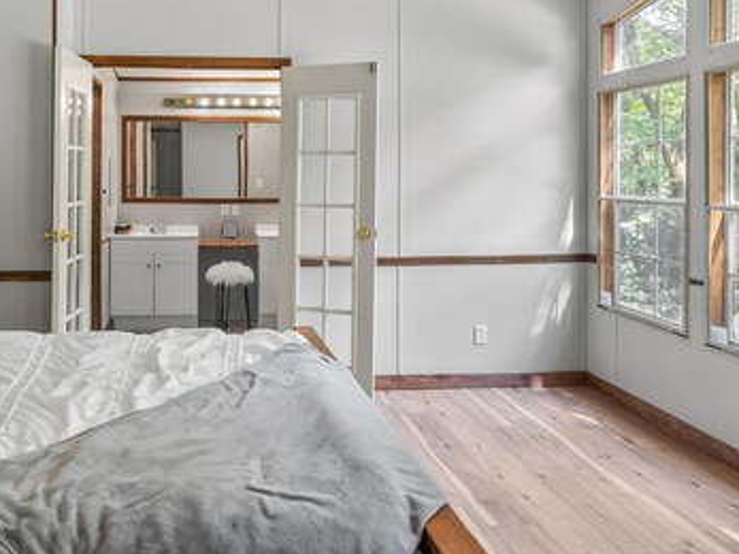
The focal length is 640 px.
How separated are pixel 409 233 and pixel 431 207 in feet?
0.71

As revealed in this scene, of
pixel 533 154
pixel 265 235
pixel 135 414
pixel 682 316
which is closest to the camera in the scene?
pixel 135 414

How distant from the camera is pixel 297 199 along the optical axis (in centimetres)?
392

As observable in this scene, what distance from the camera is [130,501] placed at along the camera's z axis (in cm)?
112

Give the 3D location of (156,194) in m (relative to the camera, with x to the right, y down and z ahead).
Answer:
(-2.06, -0.79, 5.92)

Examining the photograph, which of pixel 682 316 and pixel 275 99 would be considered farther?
pixel 275 99

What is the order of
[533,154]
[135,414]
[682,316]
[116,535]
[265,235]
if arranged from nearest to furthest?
[116,535] < [135,414] < [682,316] < [533,154] < [265,235]

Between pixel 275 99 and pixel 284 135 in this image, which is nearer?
pixel 284 135

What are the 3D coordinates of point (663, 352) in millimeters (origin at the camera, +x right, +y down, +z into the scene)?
(1540, 383, 3891)

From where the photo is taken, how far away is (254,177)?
6097mm

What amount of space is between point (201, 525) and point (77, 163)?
3085 millimetres

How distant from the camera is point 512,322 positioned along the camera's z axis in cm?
452

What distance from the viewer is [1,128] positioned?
126 inches

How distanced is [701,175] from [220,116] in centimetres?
401

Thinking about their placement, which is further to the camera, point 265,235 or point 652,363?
point 265,235

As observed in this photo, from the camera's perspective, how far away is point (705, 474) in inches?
132

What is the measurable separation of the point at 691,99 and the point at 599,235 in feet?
3.60

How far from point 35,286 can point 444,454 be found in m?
2.35

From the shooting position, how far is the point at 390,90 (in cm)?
416

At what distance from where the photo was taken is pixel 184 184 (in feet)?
19.6

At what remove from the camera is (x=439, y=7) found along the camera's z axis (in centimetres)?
417

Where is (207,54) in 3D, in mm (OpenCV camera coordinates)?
(-1030, -1425, 3880)

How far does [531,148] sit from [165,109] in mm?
3400
